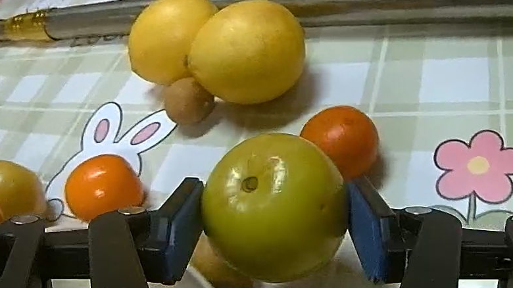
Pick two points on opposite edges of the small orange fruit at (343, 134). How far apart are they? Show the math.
True span ≈ 3.2 cm
Opposite edges: (320, 111), (373, 164)
Span in pixels = sqrt((373 - 320)^2 + (164 - 111)^2) = 75 px
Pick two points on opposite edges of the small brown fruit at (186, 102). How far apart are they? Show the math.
True span ≈ 2.6 cm
Opposite edges: (169, 86), (203, 119)
Span in pixels = sqrt((203 - 169)^2 + (119 - 86)^2) = 47 px
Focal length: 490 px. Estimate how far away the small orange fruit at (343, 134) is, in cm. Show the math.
Distance from the camera = focal length * true span / span in pixels = 490 * 3.2 / 75 = 20.9 cm
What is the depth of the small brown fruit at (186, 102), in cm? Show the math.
Distance from the camera = focal length * true span / span in pixels = 490 * 2.6 / 47 = 27.1 cm
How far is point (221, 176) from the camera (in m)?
0.14
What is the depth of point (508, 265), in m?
0.09
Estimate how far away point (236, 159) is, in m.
0.14
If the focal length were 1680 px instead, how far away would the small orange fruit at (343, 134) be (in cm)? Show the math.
Distance from the camera = focal length * true span / span in pixels = 1680 * 3.2 / 75 = 71.7 cm
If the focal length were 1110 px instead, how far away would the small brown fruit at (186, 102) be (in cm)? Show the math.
Distance from the camera = focal length * true span / span in pixels = 1110 * 2.6 / 47 = 61.4 cm
